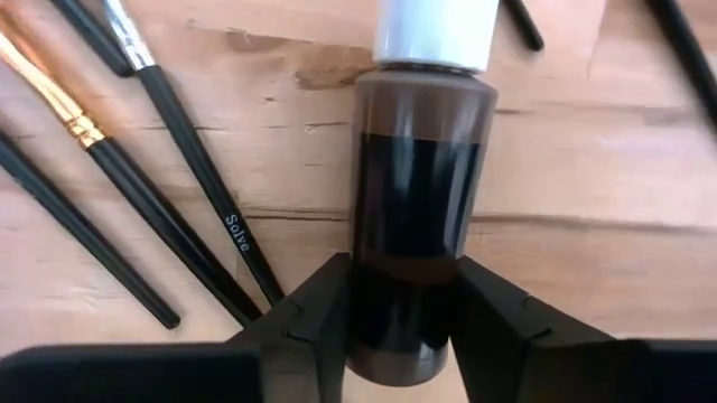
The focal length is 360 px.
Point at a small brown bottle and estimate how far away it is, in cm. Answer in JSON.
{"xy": [424, 104], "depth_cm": 7.1}
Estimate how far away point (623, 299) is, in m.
0.13
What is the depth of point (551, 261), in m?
0.13
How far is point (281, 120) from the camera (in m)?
0.11
